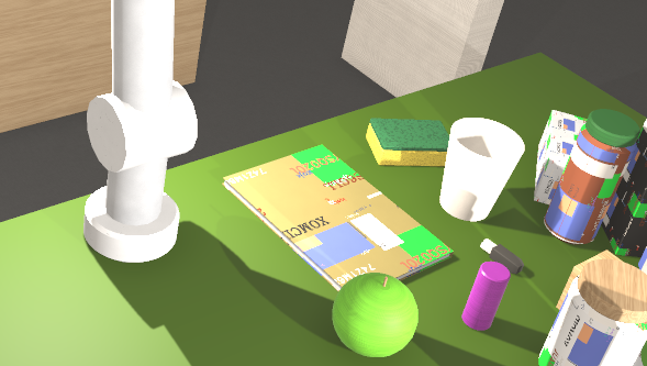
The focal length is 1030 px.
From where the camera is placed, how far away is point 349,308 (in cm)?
95.3

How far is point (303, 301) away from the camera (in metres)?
1.033

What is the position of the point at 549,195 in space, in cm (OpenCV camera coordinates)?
(27.0, 1.4, 125.0)

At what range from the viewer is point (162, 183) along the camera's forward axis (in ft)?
3.324

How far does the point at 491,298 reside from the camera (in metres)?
1.024

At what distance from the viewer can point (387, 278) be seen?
95.5cm

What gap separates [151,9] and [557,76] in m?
0.803

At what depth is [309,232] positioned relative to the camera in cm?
110.9

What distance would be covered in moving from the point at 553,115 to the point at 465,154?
0.738 ft

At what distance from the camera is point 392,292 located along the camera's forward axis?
95.7 centimetres

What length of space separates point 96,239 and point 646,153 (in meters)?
0.603

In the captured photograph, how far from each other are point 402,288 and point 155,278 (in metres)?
0.245

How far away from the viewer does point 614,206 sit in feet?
3.992

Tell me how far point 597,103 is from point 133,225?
2.490 feet

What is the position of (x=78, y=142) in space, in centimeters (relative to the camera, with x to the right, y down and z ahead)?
(-65.0, -10.8, 272.1)

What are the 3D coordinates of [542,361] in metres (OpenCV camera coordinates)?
(0.211, 0.172, 1.013)

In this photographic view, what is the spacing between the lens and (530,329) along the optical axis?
1069 millimetres
